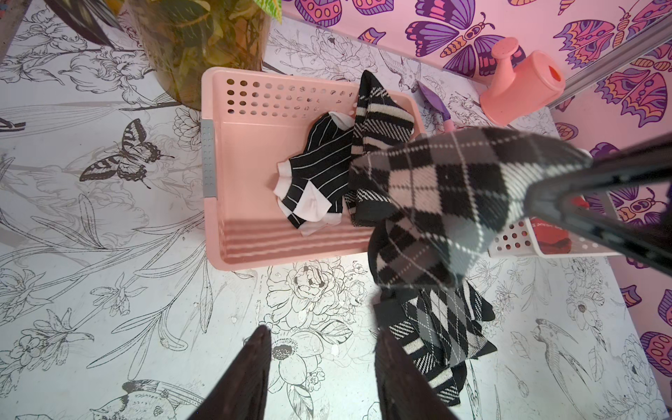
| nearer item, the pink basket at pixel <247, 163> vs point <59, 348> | Point <59, 348>. |
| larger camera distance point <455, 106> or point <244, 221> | Point <455, 106>. |
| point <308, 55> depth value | 43cm. |
